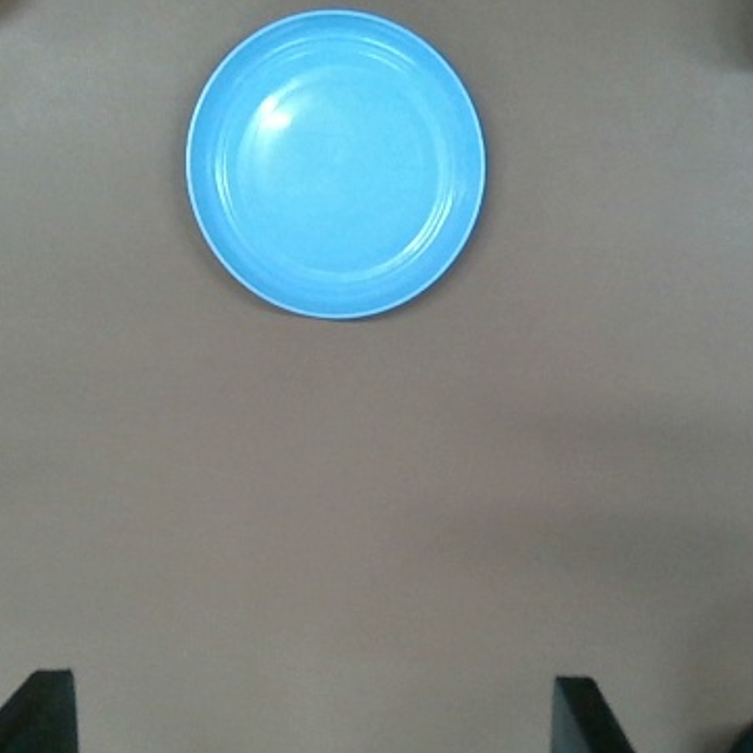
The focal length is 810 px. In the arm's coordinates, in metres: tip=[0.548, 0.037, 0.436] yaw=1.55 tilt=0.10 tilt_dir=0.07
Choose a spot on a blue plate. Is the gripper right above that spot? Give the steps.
Blue plate: at (335, 166)
Where the gripper would land: (349, 354)
Gap right in the image ≈ -0.007 m
Gap up in the image ≈ 0.132 m
Image right, in the arm's axes = (cos(yaw), sin(yaw)) = (cos(1.55), sin(1.55)) = (0.021, 1.000)
Image up, in the arm's axes = (-sin(yaw), cos(yaw)) = (-1.000, 0.021)
Move = gap right * image right + gap up * image up = -0.007 * (0.021, 1.000) + 0.132 * (-1.000, 0.021) = (-0.132, -0.004) m
Target = tip + move = (0.548, 0.037) + (-0.132, -0.004) = (0.416, 0.033) m
Distance to move = sqrt((-0.132)^2 + (-0.004)^2) = 0.132 m
Lined up (within 0.02 m)? 0.132 >= 0.02, so no
